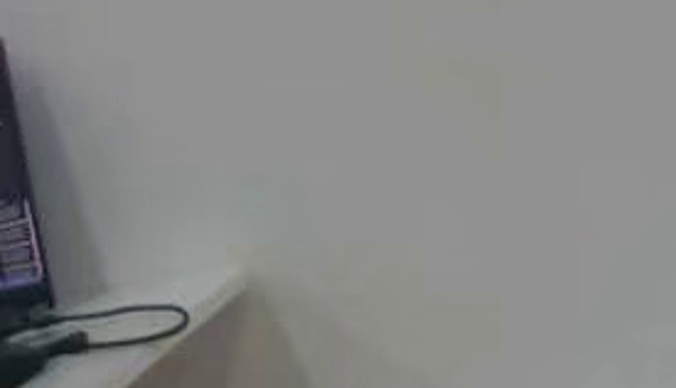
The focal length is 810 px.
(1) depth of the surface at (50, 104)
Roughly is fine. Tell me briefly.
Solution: About 79 centimetres from the camera.
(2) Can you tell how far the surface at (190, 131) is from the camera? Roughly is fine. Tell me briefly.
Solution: 75 centimetres, roughly.
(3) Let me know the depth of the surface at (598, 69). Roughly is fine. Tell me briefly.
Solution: I'd estimate 64 centimetres.
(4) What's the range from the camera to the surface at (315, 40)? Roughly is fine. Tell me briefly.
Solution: 71 centimetres.
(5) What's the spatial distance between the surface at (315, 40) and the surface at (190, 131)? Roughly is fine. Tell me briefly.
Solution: Looks like 14 centimetres.
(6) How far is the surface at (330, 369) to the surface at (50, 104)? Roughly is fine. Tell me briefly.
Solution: It's about 36 centimetres.
